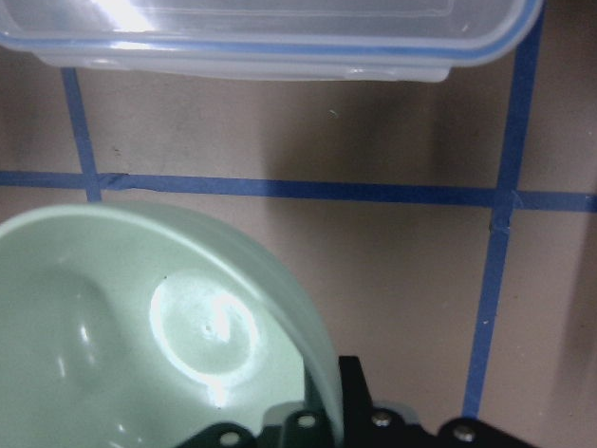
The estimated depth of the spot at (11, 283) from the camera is six inches.
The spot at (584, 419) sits ten inches from the camera.
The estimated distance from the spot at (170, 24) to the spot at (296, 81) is three inches.
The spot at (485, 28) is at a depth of five inches.
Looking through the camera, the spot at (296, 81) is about nine inches away.
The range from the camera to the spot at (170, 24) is nine inches.
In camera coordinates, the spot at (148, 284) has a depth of seven inches.
